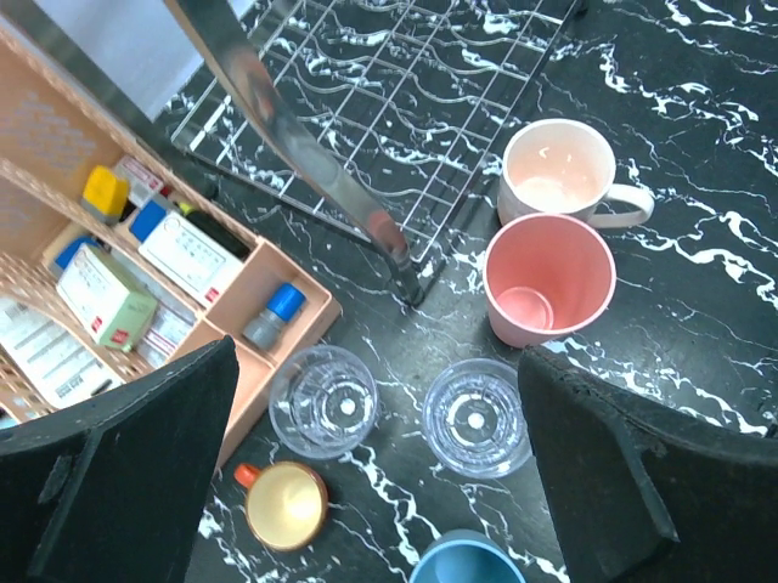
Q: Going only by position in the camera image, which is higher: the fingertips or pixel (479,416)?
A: the fingertips
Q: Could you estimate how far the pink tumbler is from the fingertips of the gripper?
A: approximately 29.0 cm
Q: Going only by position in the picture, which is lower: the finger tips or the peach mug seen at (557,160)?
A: the finger tips
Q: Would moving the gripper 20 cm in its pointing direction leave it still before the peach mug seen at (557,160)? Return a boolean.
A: true
